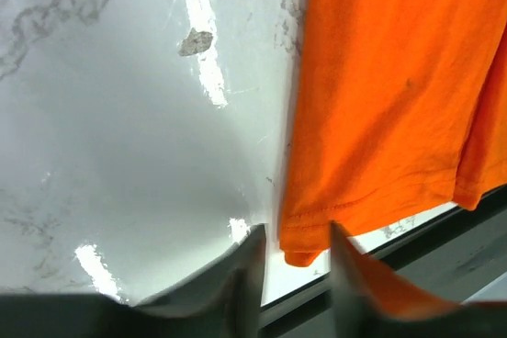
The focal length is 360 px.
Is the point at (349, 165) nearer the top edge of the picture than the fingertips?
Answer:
Yes.
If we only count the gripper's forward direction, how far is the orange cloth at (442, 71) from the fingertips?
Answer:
6.5 cm from the fingertips.
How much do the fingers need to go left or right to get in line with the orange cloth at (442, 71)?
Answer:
6.7 cm to the right to line up with the orange cloth at (442, 71).
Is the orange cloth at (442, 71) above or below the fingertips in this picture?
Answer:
In the picture, the orange cloth at (442, 71) is above the fingertips.
